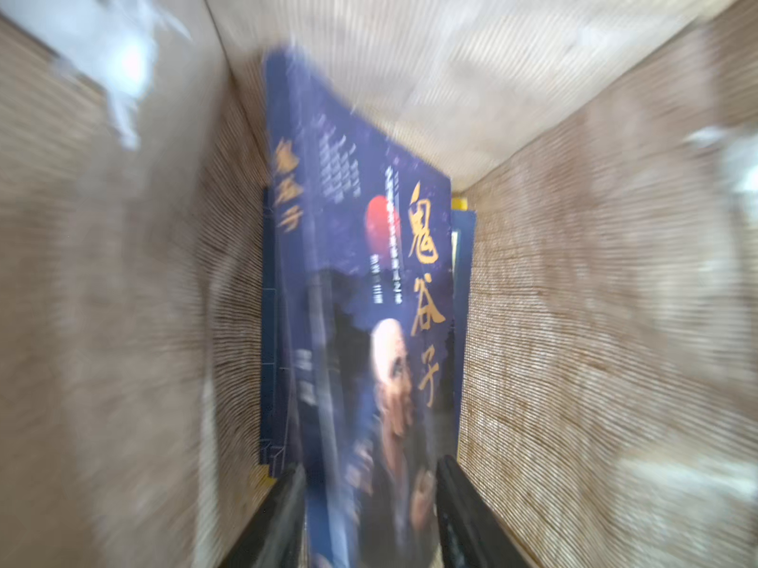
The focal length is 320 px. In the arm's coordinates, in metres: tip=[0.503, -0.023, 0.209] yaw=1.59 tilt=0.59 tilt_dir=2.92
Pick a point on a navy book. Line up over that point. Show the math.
Navy book: pixel (362, 204)
Where the gripper would land: (367, 458)
Gap right in the image ~ -0.001 m
Gap up in the image ~ 0.081 m
Image right, in the arm's axes = (cos(yaw), sin(yaw)) = (cos(1.59), sin(1.59)) = (-0.019, 1.000)
Image up, in the arm's axes = (-sin(yaw), cos(yaw)) = (-1.000, -0.019)
Move = gap right * image right + gap up * image up = -0.001 * (-0.019, 1.000) + 0.081 * (-1.000, -0.019) = (-0.081, -0.003) m
New position = tip + move = (0.503, -0.023) + (-0.081, -0.003) = (0.422, -0.026) m
Distance to move = sqrt((-0.081)**2 + (-0.003)**2) = 0.081 m
Lined up already (within 0.02 m)? 0.081 >= 0.02, so no
